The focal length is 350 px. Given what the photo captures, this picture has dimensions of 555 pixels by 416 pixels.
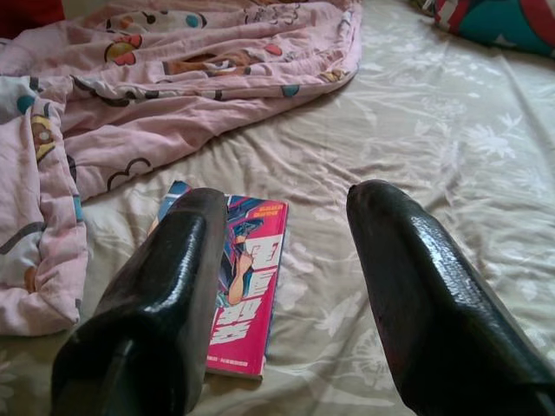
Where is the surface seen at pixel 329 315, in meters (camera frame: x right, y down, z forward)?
(0.056, 0.109, 0.342)

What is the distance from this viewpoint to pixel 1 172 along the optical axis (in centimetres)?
36.1

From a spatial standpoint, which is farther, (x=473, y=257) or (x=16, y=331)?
(x=473, y=257)

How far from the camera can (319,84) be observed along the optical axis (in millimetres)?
620

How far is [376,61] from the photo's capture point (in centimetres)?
79.5

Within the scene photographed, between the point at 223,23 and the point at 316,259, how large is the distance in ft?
2.19

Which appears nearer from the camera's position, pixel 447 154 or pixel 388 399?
pixel 388 399

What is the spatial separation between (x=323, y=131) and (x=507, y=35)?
26.38 inches

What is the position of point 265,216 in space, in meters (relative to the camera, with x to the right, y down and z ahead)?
(-0.010, 0.013, 0.424)

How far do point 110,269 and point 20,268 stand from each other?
0.08 meters

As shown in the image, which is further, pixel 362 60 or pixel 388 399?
pixel 362 60

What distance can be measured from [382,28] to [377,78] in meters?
0.32

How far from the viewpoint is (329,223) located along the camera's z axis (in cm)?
43.4

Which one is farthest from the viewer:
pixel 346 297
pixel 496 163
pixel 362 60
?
pixel 362 60

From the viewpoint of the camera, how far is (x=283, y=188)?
1.556 ft

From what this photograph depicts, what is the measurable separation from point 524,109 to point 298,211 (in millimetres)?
562

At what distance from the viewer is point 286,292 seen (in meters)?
0.36

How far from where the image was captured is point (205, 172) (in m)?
0.49

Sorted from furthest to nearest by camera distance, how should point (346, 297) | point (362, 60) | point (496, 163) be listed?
1. point (362, 60)
2. point (496, 163)
3. point (346, 297)

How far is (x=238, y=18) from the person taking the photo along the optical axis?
830 mm

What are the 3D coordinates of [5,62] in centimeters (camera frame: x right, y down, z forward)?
(-43.7, -23.3, 56.2)

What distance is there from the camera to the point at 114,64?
2.052 feet

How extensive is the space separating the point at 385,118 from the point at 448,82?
245mm
